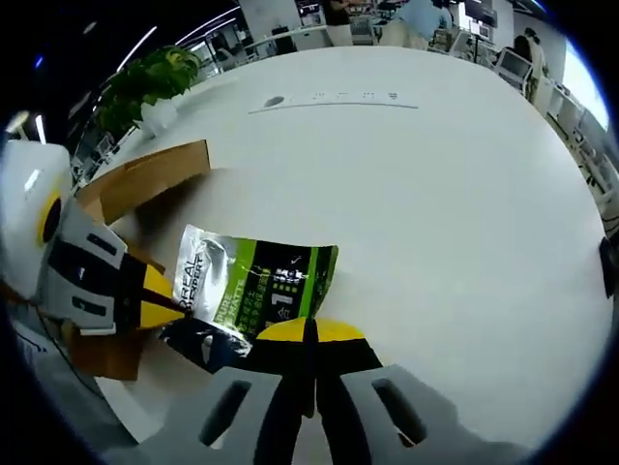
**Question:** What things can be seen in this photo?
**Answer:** There is a white table with a shiny green, black and silver pouch, a dark blue packet, brown cardboard, a leafy plant, robot grippers, and people and chairs in the background.

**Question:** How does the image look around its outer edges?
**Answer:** Dark and curved, like a fisheye view

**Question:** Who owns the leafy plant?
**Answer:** Can't tell from the photo

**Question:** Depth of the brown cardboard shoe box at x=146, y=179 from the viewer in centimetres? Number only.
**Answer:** 14.2

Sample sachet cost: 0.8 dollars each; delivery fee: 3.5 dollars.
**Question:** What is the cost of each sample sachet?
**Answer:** Each sample sachet costs 0.8 dollars.

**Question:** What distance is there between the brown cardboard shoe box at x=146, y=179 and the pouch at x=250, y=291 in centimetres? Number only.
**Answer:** 14.3

